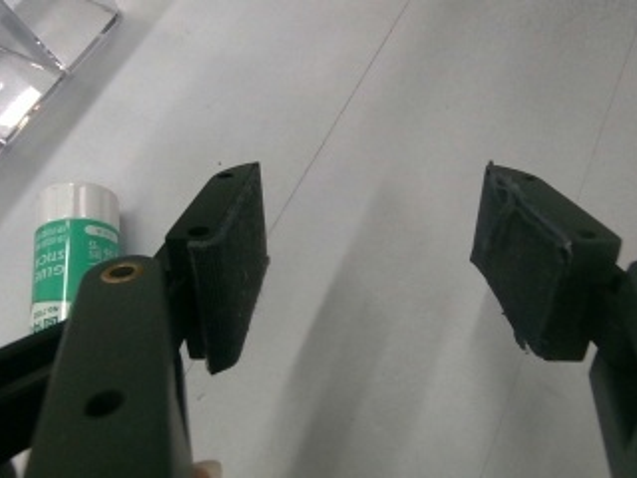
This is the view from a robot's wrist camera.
Query: The green-labelled tube near x=72, y=255 and point x=432, y=58: which is further from the camera?
Result: point x=432, y=58
Query: Determine whether point x=363, y=265 or point x=516, y=56 is closer to the camera.
Result: point x=363, y=265
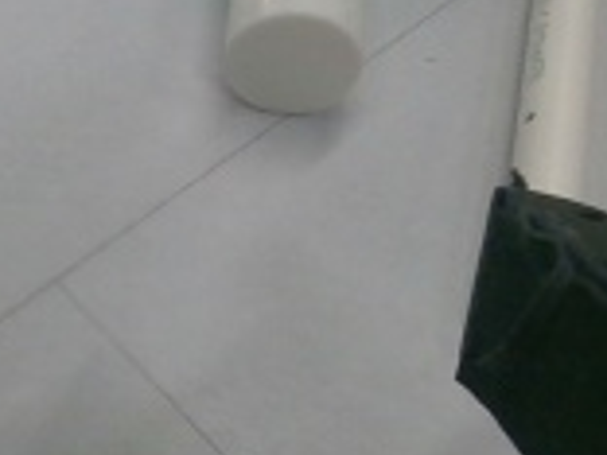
Query: Point x=453, y=316 and the white pencil near x=554, y=29: which is further from the camera?
Result: the white pencil near x=554, y=29
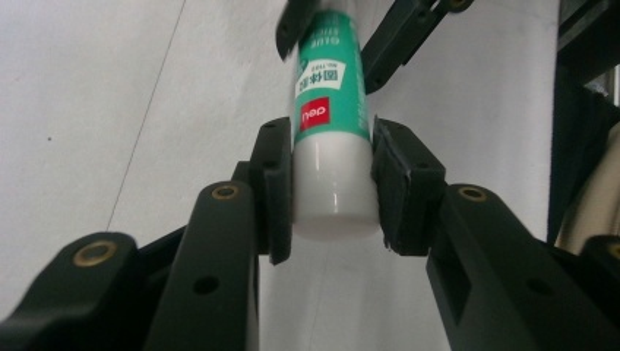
Query: Point x=474, y=214 and point x=313, y=63: which is further from the camera?
Result: point x=313, y=63
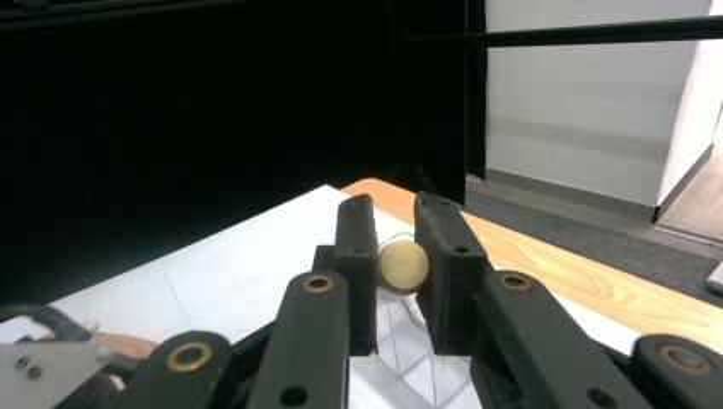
Query: Point x=699, y=283 and the pale stick near x=403, y=264: which is further from the camera?
Result: point x=699, y=283
